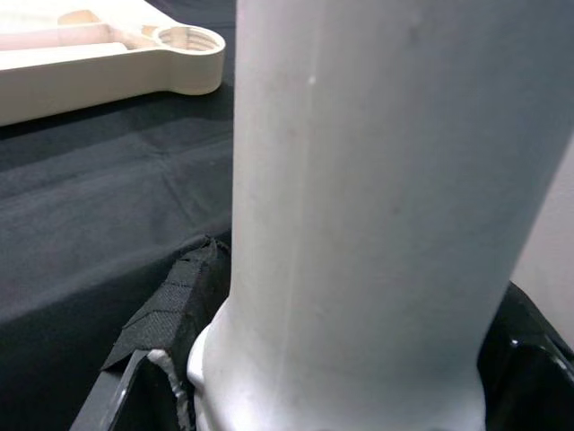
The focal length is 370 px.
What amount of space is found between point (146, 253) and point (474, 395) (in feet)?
0.537

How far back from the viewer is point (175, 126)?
27.0 centimetres

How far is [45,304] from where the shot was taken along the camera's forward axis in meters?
0.160

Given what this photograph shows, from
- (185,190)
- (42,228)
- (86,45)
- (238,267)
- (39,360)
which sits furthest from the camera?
(86,45)

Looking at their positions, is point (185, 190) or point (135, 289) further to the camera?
point (185, 190)

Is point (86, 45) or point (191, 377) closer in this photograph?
point (191, 377)

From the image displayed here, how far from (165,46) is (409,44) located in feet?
0.902

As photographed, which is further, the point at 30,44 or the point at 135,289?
the point at 30,44

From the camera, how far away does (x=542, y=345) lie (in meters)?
0.061

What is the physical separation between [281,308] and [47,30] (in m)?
0.313

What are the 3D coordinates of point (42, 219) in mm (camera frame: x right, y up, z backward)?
(-131, -3, -189)

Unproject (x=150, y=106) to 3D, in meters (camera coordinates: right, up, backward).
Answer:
(-0.110, 0.084, -0.280)

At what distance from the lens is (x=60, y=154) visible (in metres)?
0.225

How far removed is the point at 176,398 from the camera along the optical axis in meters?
0.064

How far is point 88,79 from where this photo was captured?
0.791ft

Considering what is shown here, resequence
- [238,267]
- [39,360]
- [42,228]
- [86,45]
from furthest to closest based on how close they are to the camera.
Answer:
[86,45]
[42,228]
[39,360]
[238,267]

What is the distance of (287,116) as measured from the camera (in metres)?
0.050

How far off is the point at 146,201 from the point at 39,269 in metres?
0.063

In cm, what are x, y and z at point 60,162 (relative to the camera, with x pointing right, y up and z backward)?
(-14.1, 3.2, -22.1)

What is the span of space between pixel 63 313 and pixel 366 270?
159 mm

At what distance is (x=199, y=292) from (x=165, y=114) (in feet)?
0.769

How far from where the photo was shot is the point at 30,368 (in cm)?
14.9

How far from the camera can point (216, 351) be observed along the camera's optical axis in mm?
64
